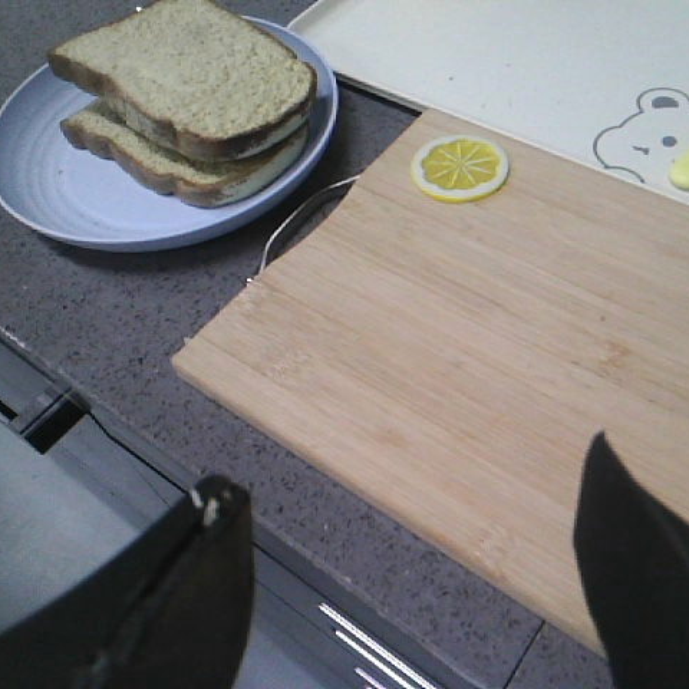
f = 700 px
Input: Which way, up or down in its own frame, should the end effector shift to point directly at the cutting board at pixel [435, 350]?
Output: down
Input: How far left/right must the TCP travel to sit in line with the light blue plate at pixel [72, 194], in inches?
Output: 8.4in left
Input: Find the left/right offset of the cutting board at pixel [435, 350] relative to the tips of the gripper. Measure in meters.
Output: 0.016m right
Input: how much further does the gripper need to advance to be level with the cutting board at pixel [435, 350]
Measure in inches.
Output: 9.0in
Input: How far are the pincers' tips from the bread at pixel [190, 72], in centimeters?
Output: 39.0cm
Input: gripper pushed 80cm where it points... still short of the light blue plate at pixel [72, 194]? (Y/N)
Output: N
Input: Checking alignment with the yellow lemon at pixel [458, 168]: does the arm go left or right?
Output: right
